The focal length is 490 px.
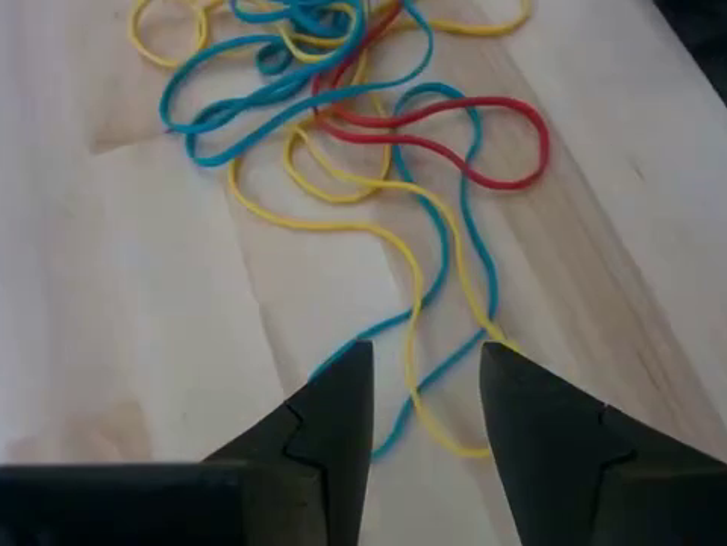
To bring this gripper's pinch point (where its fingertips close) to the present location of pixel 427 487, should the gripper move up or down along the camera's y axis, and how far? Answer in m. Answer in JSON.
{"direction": "down", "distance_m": 0.043}

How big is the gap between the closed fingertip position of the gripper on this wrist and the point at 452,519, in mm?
60

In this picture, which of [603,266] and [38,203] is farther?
[38,203]

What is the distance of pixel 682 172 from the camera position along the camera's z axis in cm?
16.7

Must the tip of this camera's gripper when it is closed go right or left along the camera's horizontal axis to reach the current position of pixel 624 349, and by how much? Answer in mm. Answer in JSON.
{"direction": "right", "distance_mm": 67}

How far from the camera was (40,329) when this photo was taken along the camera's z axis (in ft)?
0.538

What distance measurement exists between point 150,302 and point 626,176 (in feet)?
0.551

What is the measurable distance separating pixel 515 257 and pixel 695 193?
6.8 cm

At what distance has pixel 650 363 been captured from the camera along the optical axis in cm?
14.8

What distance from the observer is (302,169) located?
176 millimetres

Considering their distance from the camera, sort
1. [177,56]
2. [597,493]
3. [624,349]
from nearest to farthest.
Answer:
1. [597,493]
2. [624,349]
3. [177,56]

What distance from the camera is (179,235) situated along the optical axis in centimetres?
17.1

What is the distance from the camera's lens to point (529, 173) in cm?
17.0

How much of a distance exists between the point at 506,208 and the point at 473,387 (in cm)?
6.2

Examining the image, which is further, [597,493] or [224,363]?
[224,363]

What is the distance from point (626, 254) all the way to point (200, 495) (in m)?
0.160

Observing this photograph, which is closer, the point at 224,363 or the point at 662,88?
the point at 224,363

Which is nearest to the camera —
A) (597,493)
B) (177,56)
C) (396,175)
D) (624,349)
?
(597,493)

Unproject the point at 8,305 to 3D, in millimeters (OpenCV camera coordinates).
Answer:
(-118, 11, 167)

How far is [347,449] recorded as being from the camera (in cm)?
7.1

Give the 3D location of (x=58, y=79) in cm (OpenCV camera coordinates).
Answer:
(-11.9, -7.5, 19.5)

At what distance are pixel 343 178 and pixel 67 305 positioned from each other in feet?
0.333

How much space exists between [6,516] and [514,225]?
0.503 ft

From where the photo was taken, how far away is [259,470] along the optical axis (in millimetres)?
36

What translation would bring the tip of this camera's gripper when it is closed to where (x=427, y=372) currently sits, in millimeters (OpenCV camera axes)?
(5, 11, 43)

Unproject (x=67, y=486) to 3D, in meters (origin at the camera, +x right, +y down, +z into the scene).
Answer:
(-0.021, 0.015, 0.035)

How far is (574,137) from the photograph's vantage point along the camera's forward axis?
0.569ft
